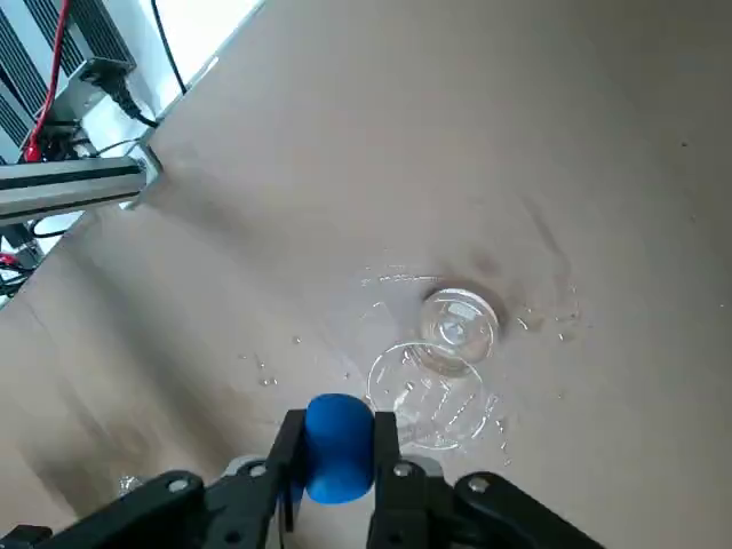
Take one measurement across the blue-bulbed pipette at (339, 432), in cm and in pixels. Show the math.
True size ≈ 3.2 cm
Opposite edges: (339, 394), (339, 503)
Apparent size = 503 - 394 = 109 px
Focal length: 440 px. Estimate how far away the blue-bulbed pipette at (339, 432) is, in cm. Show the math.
Depth = focal length × true size / apparent size = 440 × 3.2 / 109 = 12.9 cm
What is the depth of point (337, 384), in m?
0.505
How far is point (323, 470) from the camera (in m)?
0.130
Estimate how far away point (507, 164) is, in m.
0.369
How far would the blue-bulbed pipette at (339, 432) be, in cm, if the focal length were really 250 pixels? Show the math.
Depth = focal length × true size / apparent size = 250 × 3.2 / 109 = 7.3 cm
